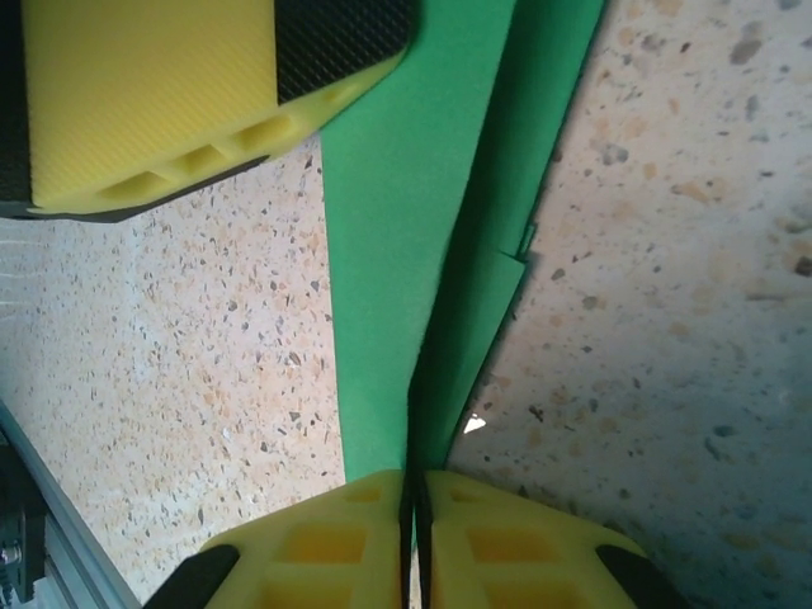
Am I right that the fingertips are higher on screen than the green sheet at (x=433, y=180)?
No.

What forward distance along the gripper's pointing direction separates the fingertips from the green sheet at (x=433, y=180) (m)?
0.015 m ahead.

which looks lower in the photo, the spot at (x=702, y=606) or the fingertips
The spot at (x=702, y=606) is lower in the photo.

